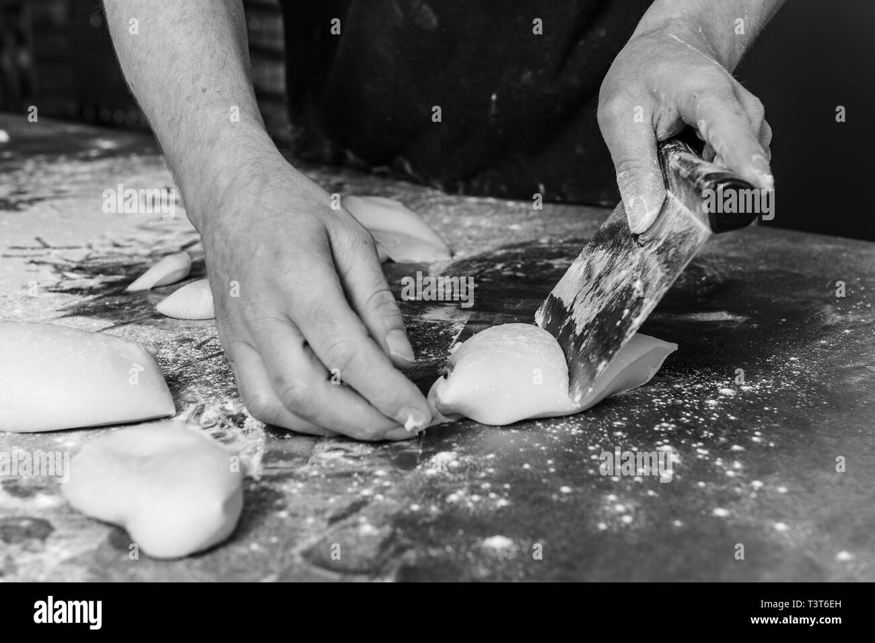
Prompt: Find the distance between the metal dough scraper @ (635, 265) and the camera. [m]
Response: 0.672 meters

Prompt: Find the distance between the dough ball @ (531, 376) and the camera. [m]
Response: 0.657 meters

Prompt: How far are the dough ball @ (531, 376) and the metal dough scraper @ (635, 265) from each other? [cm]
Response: 8.2 centimeters

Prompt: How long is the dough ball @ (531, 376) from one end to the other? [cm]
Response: 12.9 centimeters

